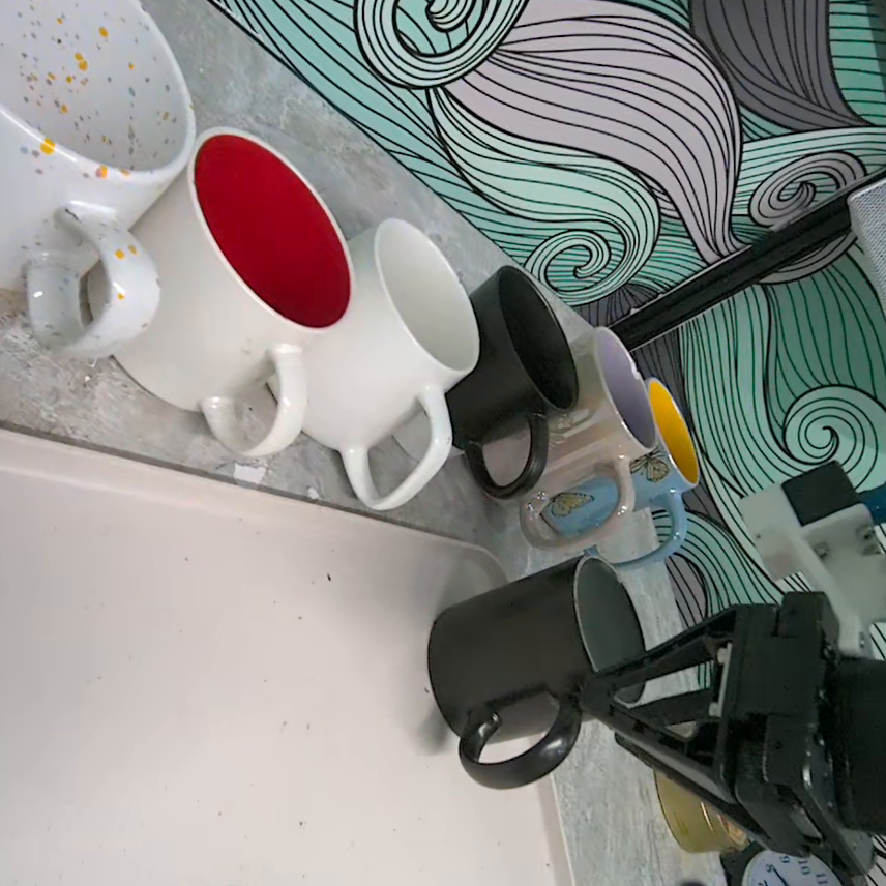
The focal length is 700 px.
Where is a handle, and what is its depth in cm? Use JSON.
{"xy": [111, 247], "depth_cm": 20.6}
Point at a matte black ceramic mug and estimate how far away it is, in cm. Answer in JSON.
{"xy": [552, 626], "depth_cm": 34.9}
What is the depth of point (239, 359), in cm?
28.2
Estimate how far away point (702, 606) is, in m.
0.829
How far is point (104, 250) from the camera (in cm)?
20.5
